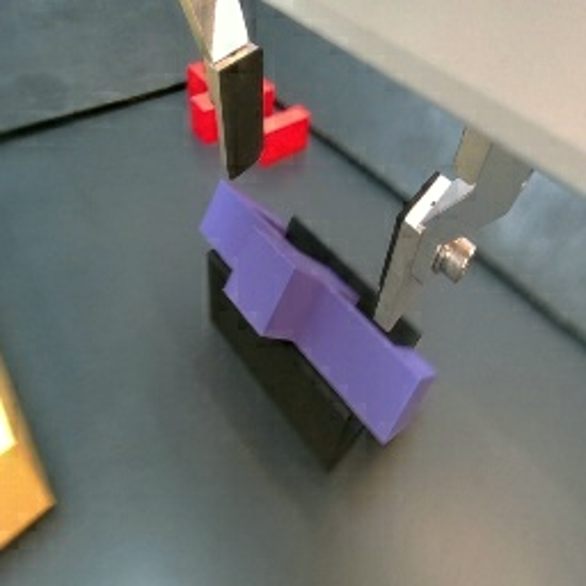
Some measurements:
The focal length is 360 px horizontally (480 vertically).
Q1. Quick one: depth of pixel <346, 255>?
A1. 33.0 centimeters

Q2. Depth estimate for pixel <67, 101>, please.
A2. 39.0 centimeters

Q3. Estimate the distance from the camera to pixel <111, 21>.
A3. 41.6 centimeters

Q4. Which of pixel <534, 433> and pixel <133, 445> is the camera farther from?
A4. Pixel <534, 433>

